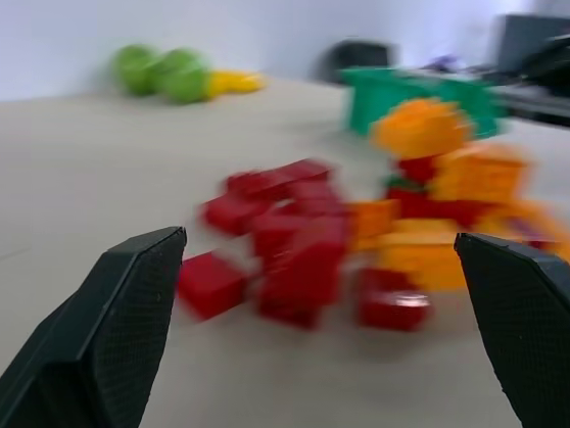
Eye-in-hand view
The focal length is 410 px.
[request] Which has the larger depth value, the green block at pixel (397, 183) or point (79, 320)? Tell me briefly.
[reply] Farther: the green block at pixel (397, 183)
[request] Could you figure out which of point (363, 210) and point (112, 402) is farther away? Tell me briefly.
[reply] Point (363, 210), I'd say.
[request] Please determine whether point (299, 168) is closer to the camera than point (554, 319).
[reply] No.
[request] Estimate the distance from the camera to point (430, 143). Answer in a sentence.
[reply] Point (430, 143) sits about 237 millimetres away.
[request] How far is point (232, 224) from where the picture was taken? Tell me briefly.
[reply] About 264 millimetres from the camera.
